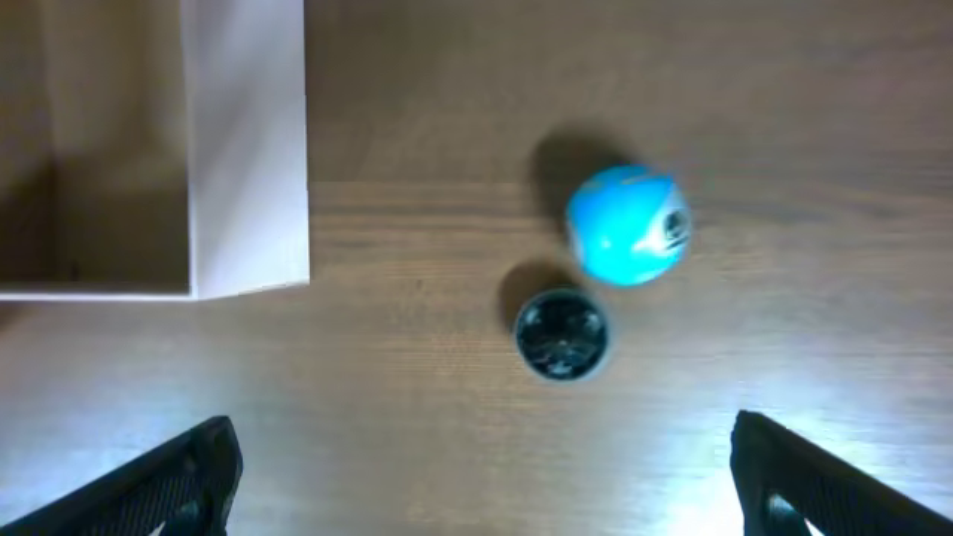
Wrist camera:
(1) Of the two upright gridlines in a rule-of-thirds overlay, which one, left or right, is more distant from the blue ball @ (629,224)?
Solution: Left.
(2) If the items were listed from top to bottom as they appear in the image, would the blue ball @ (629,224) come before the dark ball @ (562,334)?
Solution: Yes.
